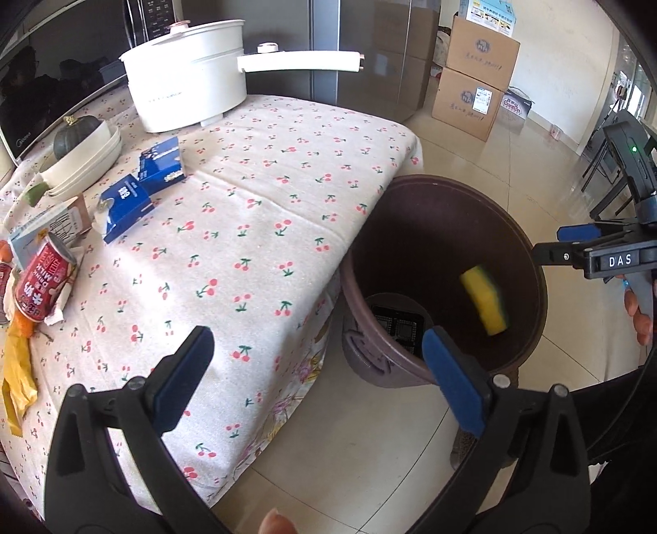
Query: Looking at this photo, is the spot at pixel column 223, row 286 or the spot at pixel column 366, row 384 farther from where the picture was taken?
Result: The spot at pixel column 366, row 384.
Query: Along the viewing direction, how far away is the spot at pixel column 344, row 151 in inches? No need to be exact.
Result: 11 inches.
Query: Tell me if the spot at pixel column 529, row 200 is beyond 10 inches from the camera. Answer yes or no.
Result: Yes.
Query: Say the depth of the spot at pixel column 439, row 148. I need it in inches. No need to be exact.
Result: 34 inches.
Query: is the spot at pixel column 460, row 151 more distant from the lens than the spot at pixel column 192, row 104
Answer yes or no.
Result: Yes.
Query: Checking: how far is the spot at pixel column 439, row 148 from the spot at pixel column 366, row 384 in inches? No need to be exact.
Result: 36 inches.
